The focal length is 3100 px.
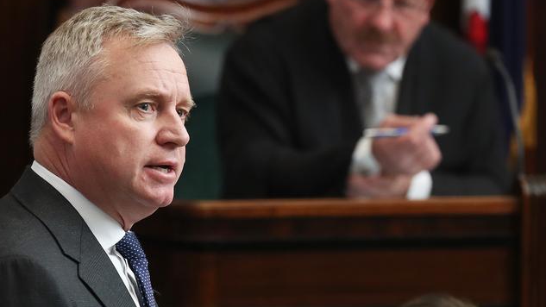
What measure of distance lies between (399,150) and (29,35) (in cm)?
333

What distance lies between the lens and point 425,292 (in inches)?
290

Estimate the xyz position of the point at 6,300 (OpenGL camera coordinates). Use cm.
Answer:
(-28, -16, -328)

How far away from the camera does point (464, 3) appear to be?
10874 millimetres

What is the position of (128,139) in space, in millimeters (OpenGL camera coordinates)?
(-162, 16, -3497)

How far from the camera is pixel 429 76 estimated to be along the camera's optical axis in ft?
29.6

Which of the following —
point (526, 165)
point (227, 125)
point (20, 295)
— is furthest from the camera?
point (526, 165)

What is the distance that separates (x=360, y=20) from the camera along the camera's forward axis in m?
8.63

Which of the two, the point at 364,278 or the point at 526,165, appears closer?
the point at 364,278

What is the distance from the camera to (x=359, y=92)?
29.4 feet

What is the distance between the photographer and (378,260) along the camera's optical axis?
24.2 feet

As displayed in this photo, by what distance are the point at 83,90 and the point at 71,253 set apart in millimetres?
187

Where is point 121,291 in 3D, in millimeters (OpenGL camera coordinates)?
(-174, -158, -3544)

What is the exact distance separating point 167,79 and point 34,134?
0.24m

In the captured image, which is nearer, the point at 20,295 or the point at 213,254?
the point at 20,295

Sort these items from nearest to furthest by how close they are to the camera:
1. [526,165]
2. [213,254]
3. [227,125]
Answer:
1. [213,254]
2. [227,125]
3. [526,165]

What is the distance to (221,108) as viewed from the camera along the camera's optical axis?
8915 millimetres

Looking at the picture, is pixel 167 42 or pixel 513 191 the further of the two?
pixel 513 191

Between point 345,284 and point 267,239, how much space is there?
23cm

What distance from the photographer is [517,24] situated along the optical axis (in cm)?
1090

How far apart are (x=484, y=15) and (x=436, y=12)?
792 millimetres

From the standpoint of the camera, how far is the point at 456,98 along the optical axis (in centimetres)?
899

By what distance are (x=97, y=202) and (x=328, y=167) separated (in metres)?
4.39
